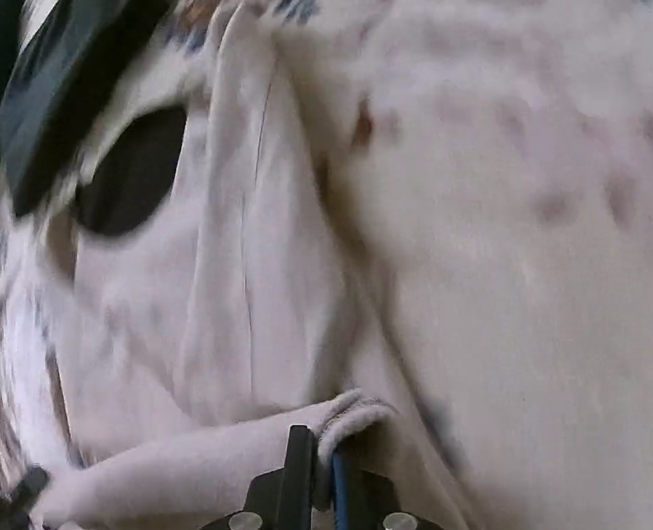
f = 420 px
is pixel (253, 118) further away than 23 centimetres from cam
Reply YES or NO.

NO.

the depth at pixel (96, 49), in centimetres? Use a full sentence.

The camera sees pixel (96, 49) at a depth of 27.2 centimetres.

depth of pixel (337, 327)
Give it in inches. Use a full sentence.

Measured from the camera, pixel (337, 327) is 5.1 inches away.

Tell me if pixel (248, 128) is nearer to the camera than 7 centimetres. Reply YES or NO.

NO.

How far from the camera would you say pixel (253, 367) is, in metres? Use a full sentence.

From where the picture was taken, pixel (253, 367) is about 0.144 metres away.

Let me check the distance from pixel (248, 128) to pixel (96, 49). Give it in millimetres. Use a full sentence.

The actual distance between pixel (248, 128) and pixel (96, 49) is close to 233 millimetres.

